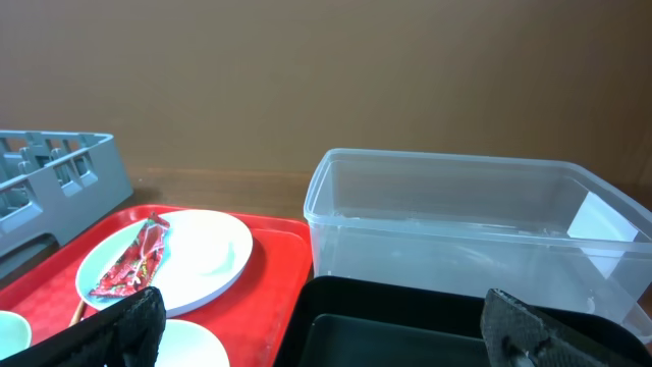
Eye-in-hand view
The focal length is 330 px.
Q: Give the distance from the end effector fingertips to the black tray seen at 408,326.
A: about 25.0 cm
